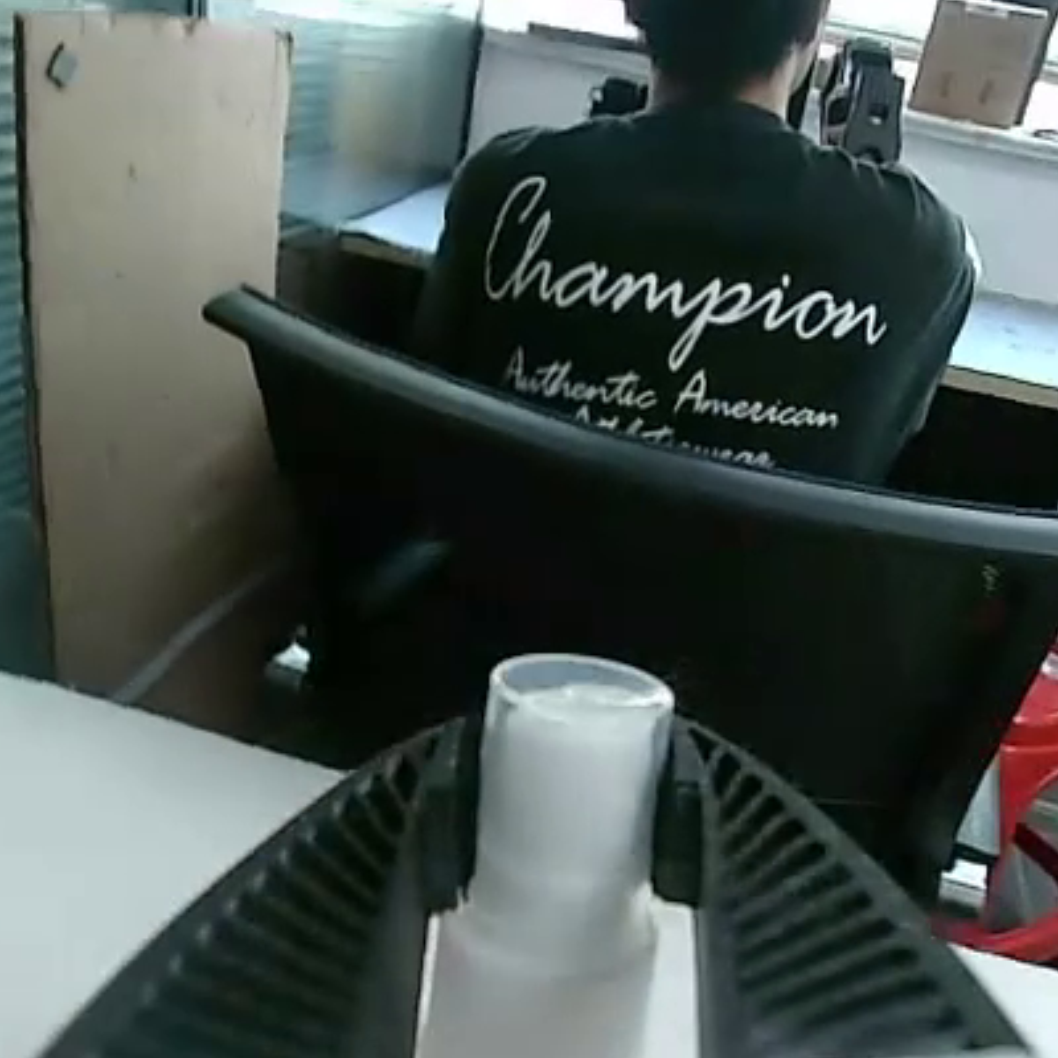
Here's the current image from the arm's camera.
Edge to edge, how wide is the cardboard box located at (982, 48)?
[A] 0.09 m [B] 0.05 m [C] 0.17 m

C

